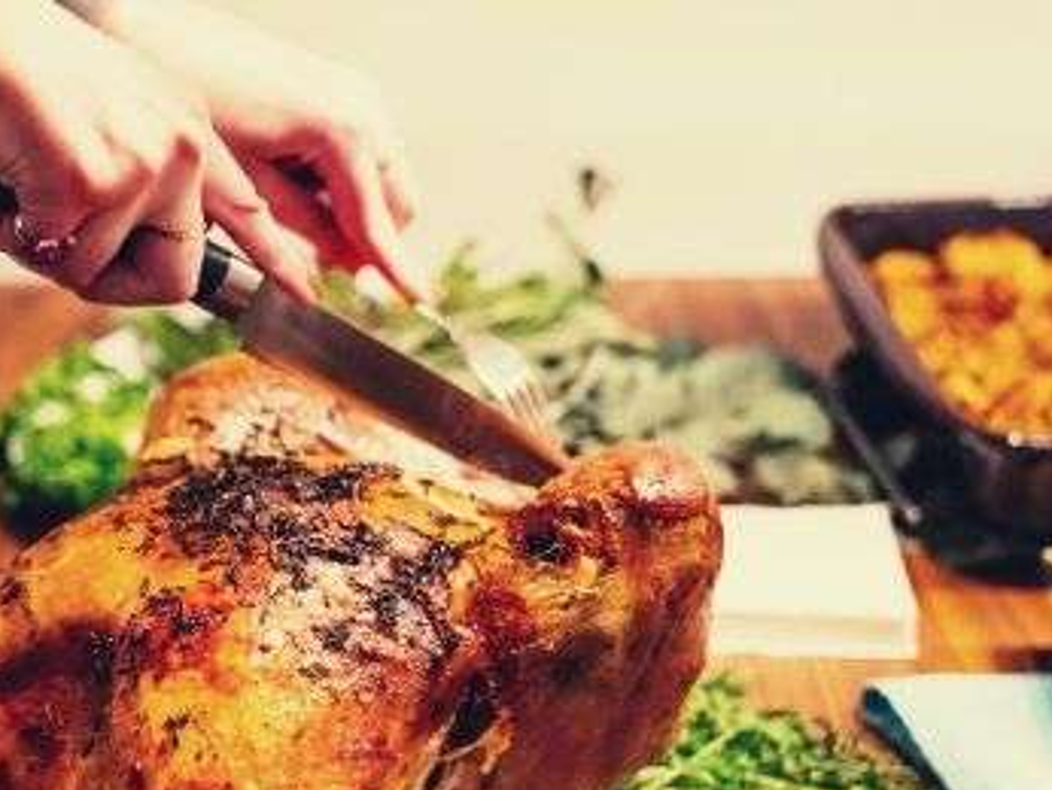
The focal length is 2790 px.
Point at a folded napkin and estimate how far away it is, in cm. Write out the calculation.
Pixel: (813, 584)
Endpoints: (722, 572), (913, 597)
Apparent span = √((913 − 722)² + (597 − 572)²) = 193 px
True span ≈ 9.6 cm
Distance = focal length × true span ÷ apparent span = 2790 × 9.6 ÷ 193 = 138.8 cm
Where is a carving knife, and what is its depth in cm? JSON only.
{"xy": [339, 357], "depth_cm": 117.2}
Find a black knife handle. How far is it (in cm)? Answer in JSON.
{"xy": [217, 259], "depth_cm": 113.0}
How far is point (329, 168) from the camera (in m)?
1.26
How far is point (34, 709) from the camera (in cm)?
108.1
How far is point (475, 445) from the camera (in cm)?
119.9
